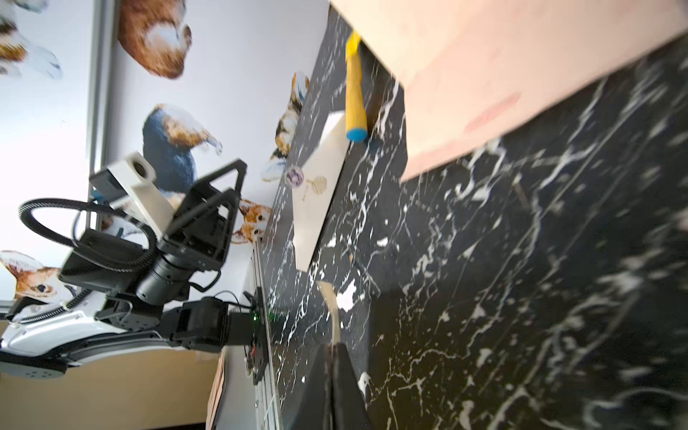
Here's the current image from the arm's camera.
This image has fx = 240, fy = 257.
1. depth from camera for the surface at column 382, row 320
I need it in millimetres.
Depth: 199 mm.
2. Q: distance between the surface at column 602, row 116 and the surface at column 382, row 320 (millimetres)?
Roughly 171 mm in a straight line.
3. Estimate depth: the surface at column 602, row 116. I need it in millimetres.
About 104 mm from the camera.
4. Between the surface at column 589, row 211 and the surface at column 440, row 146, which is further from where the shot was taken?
The surface at column 440, row 146 is deeper.
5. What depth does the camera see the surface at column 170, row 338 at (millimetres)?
Maybe 422 mm.
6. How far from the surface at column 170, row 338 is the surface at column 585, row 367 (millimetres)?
The distance is about 526 mm.
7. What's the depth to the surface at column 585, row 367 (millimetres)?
Approximately 94 mm.
